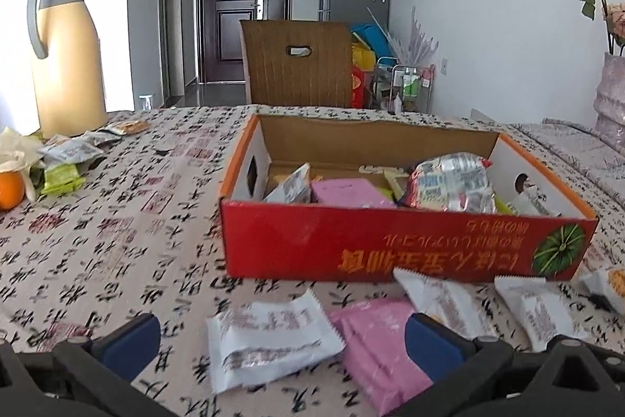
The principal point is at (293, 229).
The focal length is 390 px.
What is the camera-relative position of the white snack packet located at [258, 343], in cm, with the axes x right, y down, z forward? (-1.5, 7.2, 21.9)
